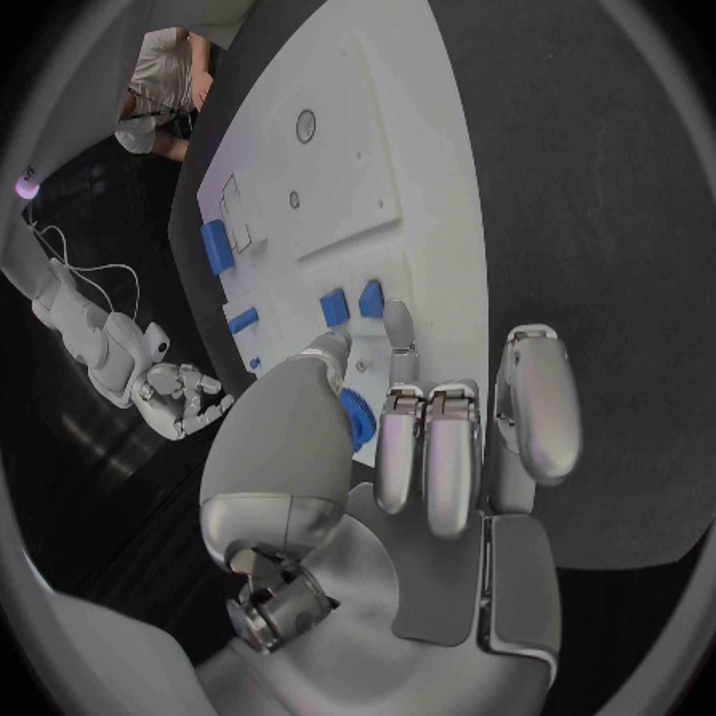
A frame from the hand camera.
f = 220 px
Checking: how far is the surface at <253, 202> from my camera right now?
19.5 cm
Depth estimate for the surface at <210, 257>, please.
25.9 cm
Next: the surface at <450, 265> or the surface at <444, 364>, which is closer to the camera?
the surface at <450, 265>
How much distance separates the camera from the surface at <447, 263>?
12.4 cm
